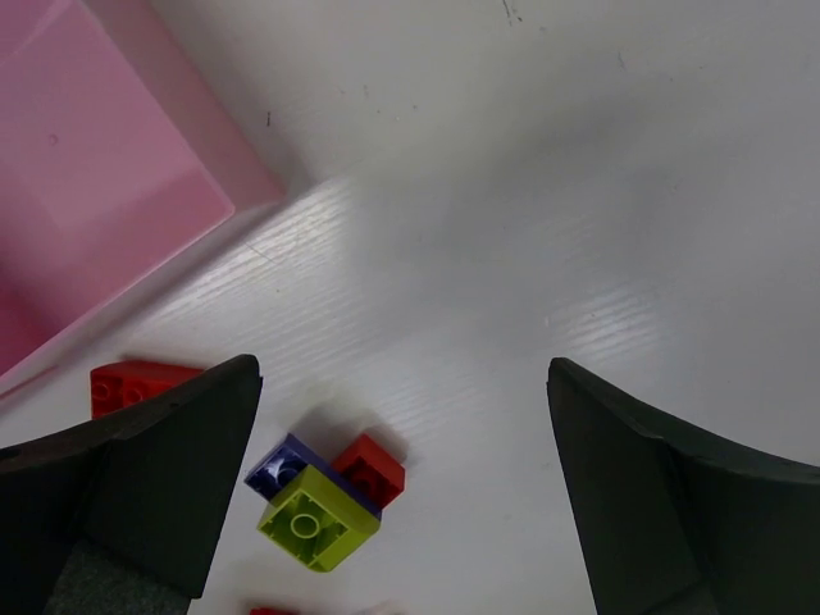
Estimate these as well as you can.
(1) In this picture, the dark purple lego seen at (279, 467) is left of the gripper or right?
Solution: left
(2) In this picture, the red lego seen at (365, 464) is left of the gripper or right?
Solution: left
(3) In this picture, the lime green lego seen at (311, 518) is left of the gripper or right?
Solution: left
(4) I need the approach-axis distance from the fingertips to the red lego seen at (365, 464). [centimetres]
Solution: about 2.0 cm
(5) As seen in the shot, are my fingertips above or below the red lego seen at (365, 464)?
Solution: above
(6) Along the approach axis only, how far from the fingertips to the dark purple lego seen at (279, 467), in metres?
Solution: about 0.015 m
